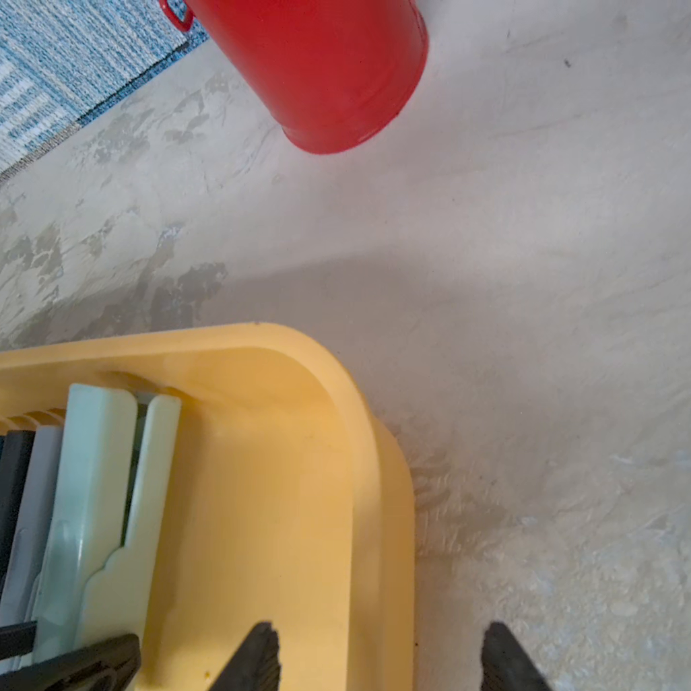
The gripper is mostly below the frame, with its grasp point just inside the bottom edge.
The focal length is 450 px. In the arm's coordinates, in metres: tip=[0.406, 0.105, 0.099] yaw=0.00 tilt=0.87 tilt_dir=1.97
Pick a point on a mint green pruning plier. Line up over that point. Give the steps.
Mint green pruning plier: at (133, 559)
Where the gripper would land: (477, 618)
Gap right in the picture ≈ -0.141 m
Gap up in the picture ≈ 0.018 m
Picture right, in the arm's axes = (cos(yaw), sin(yaw)) = (cos(0.00), sin(0.00)) = (1.000, 0.000)
Picture up, in the arm's axes = (-sin(yaw), cos(yaw)) = (0.000, 1.000)
Move = gap right · picture right + gap up · picture up = -0.141 · (1.000, 0.000) + 0.018 · (0.000, 1.000) = (-0.141, 0.018) m
New position = tip + move = (0.406, 0.105) + (-0.141, 0.018) = (0.265, 0.123) m
Distance to move = √((-0.141)² + 0.018²) = 0.142 m
Lined up before the move (within 0.02 m)? 0.142 ≥ 0.02, so no
